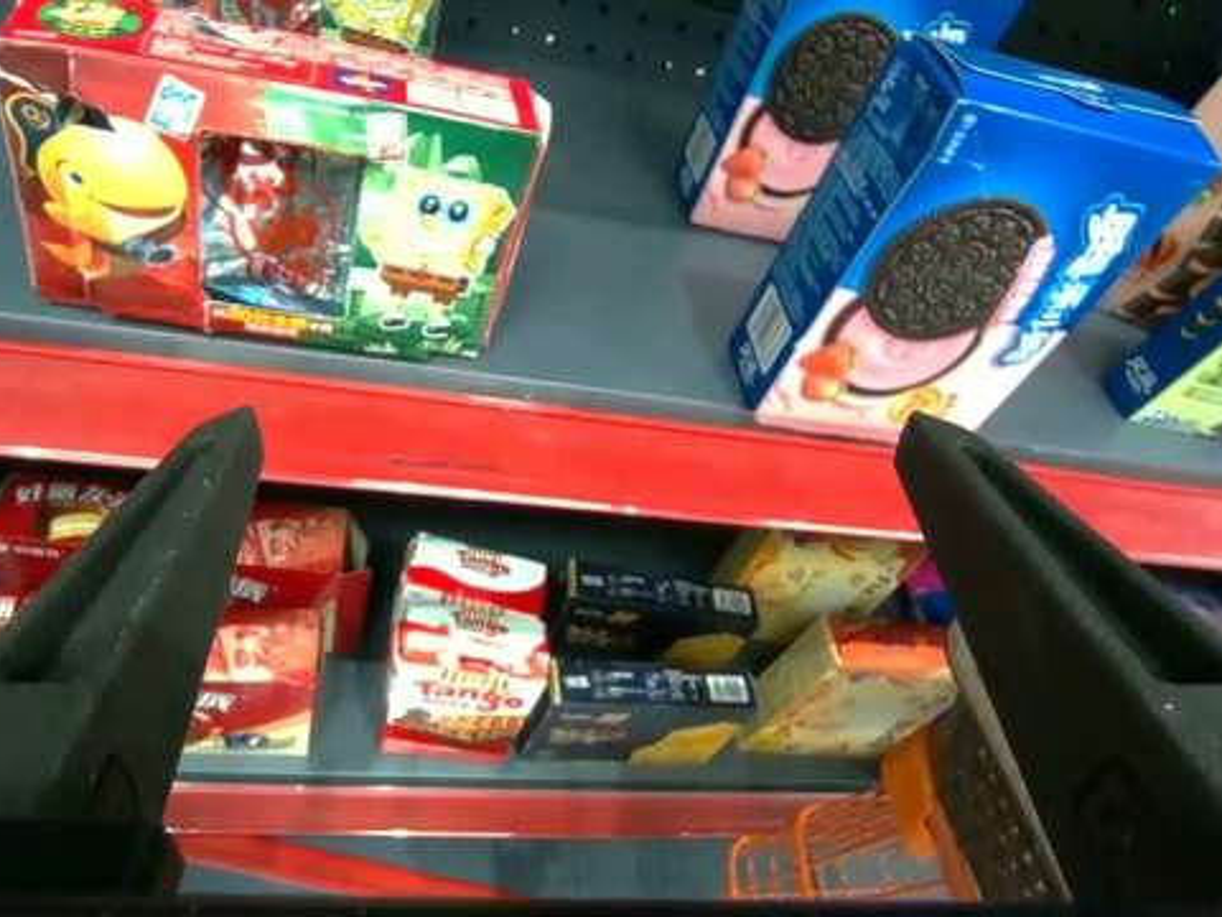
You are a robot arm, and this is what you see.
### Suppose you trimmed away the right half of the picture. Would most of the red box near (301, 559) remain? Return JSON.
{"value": "yes"}

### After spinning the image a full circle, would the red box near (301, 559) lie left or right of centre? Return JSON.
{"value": "left"}

